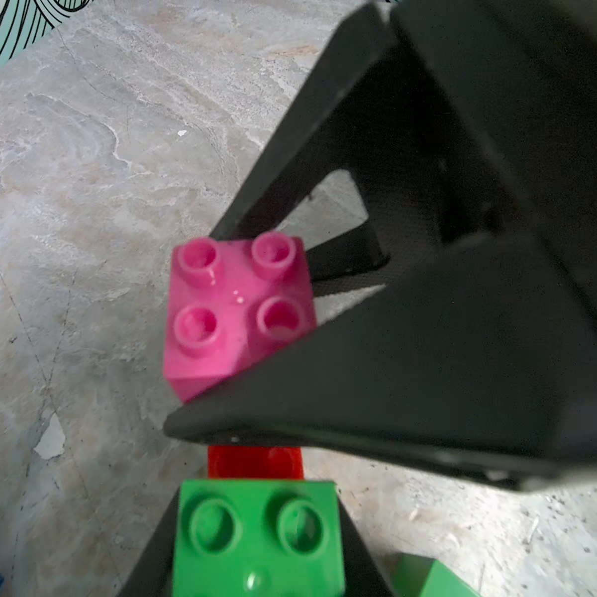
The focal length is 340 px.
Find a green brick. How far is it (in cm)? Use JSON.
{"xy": [260, 533], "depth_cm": 6.2}
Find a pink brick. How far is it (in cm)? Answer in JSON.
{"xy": [240, 309], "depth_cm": 6.9}
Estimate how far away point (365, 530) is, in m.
0.146
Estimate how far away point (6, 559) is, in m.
0.146
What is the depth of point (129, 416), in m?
0.175
